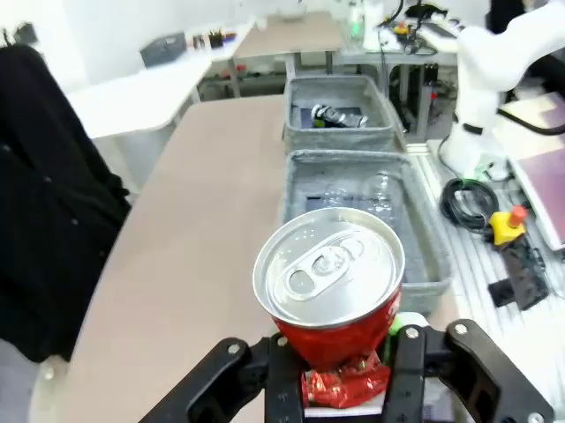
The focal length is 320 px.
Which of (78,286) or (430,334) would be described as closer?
(430,334)

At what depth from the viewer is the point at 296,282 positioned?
0.326ft

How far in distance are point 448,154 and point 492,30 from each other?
5.741ft

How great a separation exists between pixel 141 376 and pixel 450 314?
45.1cm

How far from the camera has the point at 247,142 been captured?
758mm

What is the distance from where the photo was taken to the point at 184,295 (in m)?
0.478

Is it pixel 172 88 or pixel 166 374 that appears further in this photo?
pixel 172 88

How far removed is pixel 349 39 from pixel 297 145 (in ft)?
5.011

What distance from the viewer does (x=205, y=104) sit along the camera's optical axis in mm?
942

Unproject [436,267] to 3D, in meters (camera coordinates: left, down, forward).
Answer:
(-0.208, 0.069, 0.396)

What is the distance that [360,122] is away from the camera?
68.8 centimetres

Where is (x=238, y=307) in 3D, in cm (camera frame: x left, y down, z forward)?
(6.5, 13.5, 45.6)

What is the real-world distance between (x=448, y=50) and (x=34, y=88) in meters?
1.862

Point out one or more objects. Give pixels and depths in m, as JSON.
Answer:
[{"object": "plastic basket", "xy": [427, 238], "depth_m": 0.432}]

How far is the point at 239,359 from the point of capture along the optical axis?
0.321 feet

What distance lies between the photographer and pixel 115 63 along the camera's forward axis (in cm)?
162.8

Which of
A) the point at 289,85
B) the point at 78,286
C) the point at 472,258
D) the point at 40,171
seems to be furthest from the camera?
the point at 289,85

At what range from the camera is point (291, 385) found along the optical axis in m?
0.083
